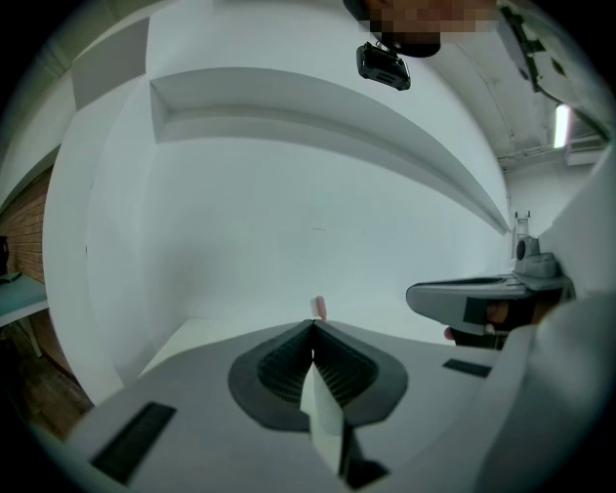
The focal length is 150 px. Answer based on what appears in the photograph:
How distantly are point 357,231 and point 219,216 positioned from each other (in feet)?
1.455

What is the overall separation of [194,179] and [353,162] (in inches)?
20.81

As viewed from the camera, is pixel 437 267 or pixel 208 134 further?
pixel 437 267

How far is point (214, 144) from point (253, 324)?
1.837ft

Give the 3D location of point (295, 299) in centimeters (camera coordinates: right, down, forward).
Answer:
(-4.0, 16.7, 44.8)

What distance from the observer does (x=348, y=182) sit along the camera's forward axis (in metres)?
0.481

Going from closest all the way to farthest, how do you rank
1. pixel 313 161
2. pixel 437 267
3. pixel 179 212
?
1. pixel 179 212
2. pixel 313 161
3. pixel 437 267

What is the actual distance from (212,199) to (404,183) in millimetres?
747

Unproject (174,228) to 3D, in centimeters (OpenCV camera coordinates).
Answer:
(-38.3, -5.1, 33.7)

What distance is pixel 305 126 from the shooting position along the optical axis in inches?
16.82

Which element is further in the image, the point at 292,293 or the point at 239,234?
the point at 292,293

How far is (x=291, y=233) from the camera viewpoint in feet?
1.429

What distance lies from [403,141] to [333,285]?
0.691 meters

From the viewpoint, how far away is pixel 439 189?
65.5 centimetres

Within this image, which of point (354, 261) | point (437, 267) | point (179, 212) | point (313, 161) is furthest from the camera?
point (437, 267)

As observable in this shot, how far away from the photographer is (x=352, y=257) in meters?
0.498

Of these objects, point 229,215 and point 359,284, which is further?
point 359,284

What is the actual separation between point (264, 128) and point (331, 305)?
0.633 metres

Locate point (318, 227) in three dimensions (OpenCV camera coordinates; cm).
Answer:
(3.4, -5.9, 45.9)

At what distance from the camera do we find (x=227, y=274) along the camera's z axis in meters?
0.390

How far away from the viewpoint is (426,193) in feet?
2.007

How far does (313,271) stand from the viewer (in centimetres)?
46.1

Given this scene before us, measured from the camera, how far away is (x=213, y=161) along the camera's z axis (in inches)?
14.11
